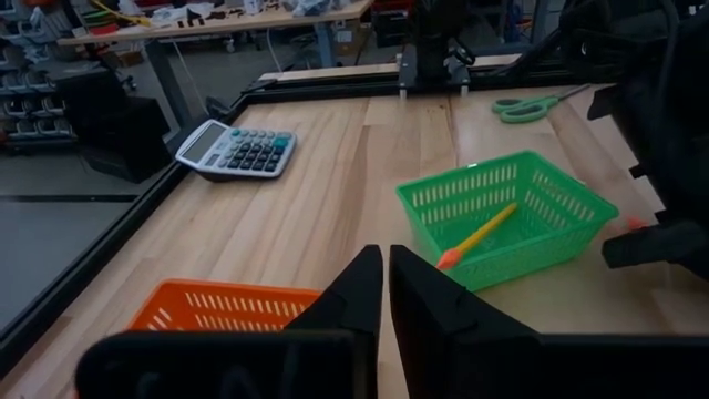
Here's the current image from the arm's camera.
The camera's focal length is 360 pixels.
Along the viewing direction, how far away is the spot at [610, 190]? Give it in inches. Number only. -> 15
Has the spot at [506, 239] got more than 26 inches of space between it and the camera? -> No
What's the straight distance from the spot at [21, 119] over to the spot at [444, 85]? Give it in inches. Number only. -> 131
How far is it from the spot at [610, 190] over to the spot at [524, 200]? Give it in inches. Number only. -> 4
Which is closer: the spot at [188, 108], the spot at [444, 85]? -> spot at [444, 85]
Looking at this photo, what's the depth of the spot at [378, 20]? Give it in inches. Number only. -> 143
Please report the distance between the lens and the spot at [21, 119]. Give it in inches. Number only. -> 103
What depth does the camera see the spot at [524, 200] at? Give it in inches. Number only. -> 14
